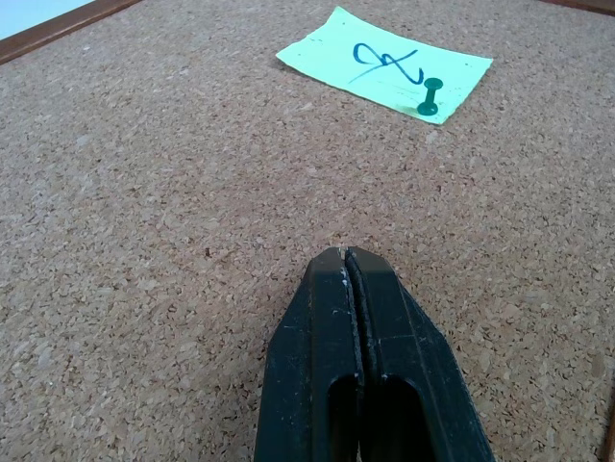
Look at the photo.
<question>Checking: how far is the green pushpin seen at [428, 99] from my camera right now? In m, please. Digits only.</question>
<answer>0.146</answer>
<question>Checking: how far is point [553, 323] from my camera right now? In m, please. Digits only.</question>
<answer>0.097</answer>
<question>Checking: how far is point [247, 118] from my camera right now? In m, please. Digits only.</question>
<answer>0.145</answer>
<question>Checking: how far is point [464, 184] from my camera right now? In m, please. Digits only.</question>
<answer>0.124</answer>
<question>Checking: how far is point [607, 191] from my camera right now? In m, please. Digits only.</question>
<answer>0.122</answer>
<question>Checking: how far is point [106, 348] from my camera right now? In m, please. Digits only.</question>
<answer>0.094</answer>
